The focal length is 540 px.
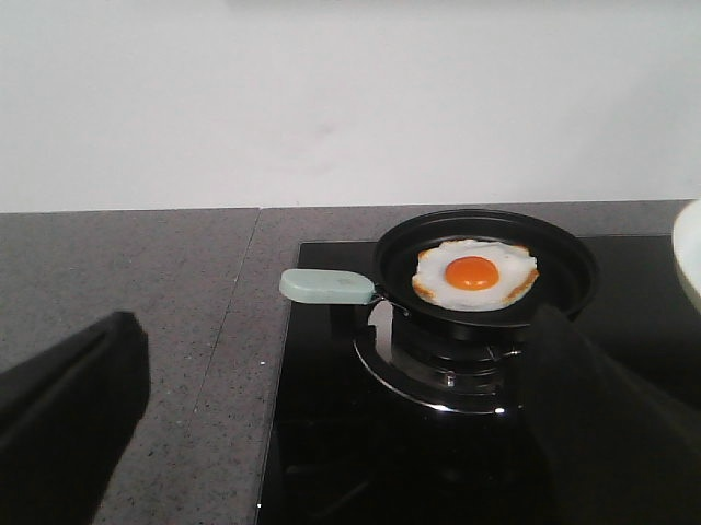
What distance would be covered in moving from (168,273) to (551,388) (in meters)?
0.53

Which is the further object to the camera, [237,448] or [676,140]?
[676,140]

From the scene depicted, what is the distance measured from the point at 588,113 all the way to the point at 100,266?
0.58m

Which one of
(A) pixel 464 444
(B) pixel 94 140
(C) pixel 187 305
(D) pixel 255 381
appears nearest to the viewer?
(A) pixel 464 444

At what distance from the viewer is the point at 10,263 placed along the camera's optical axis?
0.59 metres

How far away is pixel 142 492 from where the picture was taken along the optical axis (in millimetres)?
342

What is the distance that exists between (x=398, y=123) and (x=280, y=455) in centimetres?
41.6

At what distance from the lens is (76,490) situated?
0.07 meters

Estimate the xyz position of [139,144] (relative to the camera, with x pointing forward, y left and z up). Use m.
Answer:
(0.658, 0.258, 0.114)

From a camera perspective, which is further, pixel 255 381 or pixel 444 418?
pixel 255 381

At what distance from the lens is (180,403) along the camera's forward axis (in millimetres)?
408

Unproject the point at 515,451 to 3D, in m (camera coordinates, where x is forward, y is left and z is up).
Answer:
(0.357, -0.108, -0.141)

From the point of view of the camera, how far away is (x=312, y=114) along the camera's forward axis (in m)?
0.64

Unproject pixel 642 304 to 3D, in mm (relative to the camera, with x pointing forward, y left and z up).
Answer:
(497, -267, -61)

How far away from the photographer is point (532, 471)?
0.34 m

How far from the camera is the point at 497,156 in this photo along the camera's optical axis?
2.191 feet

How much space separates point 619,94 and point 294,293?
19.73 inches

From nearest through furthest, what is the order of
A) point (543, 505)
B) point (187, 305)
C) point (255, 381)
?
1. point (543, 505)
2. point (255, 381)
3. point (187, 305)

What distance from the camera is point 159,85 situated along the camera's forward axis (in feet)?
2.04

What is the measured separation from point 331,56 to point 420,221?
0.25 metres

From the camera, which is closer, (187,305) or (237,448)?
(237,448)

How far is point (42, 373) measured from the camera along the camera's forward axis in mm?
73

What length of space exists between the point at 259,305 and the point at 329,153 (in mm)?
236
